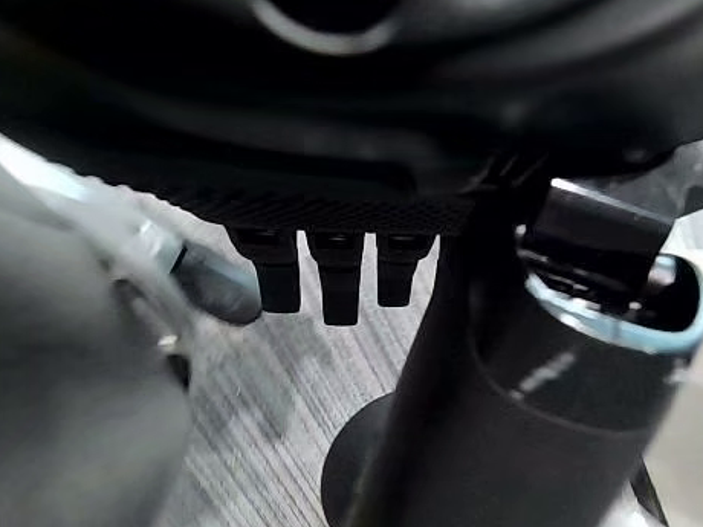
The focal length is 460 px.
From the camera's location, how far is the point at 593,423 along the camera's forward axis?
63 millimetres

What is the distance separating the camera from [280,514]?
60.0cm

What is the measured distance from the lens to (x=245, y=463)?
0.588 metres

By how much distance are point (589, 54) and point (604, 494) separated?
0.066m

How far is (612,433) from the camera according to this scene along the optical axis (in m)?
0.063

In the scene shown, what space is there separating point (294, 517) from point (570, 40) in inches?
26.47

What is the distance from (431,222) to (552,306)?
2.4 cm

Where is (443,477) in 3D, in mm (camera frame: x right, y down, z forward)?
(16, 37, 76)

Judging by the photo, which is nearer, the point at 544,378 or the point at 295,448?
the point at 544,378

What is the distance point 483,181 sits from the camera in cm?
6.3

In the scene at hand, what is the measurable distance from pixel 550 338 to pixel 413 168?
0.029 meters

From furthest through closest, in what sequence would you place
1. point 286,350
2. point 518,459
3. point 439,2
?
point 286,350
point 518,459
point 439,2

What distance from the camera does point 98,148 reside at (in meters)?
0.063

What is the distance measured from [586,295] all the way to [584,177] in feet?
0.054

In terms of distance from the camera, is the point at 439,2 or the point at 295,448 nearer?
the point at 439,2

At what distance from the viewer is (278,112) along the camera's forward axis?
5.7 centimetres

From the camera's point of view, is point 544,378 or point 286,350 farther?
point 286,350

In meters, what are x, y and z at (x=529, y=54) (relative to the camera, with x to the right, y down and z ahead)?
(0.019, -0.022, 0.050)

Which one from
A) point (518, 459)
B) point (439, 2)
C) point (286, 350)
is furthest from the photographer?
point (286, 350)

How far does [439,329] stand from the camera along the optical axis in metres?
0.073

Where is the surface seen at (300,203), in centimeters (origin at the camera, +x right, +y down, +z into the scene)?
(-0.8, -0.9, 7.4)

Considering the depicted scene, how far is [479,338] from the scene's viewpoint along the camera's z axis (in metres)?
0.066
